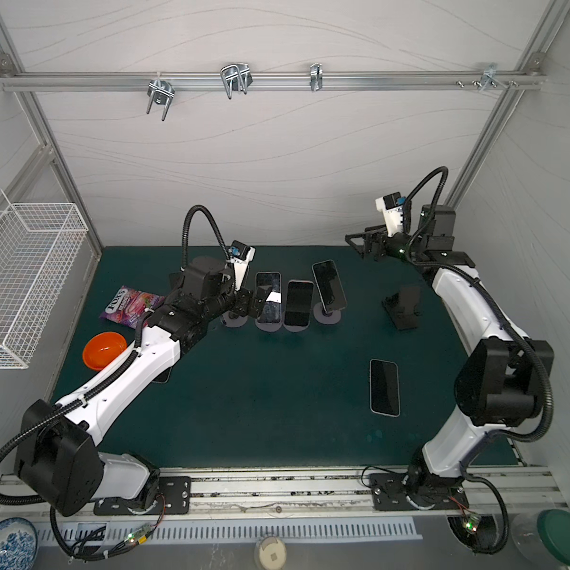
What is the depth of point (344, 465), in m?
0.80
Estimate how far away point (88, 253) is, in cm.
124.4
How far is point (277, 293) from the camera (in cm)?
98.4
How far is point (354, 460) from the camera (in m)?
0.81
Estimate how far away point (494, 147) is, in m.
0.96
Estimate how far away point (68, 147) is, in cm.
96.8
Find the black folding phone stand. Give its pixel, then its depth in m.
(183, 279), 0.591 m
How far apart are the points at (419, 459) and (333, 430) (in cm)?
20.7
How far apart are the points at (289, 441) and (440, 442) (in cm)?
33.4
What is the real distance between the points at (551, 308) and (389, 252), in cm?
38.1
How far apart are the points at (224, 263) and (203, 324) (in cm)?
12.3
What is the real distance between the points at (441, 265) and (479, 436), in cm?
28.8
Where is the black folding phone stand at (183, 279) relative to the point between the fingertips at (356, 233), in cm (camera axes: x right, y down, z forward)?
-37.8, 11.5, -27.9
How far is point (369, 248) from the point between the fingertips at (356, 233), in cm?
9.6
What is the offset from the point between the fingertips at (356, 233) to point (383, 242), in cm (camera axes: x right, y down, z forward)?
3.3, 3.2, -9.5
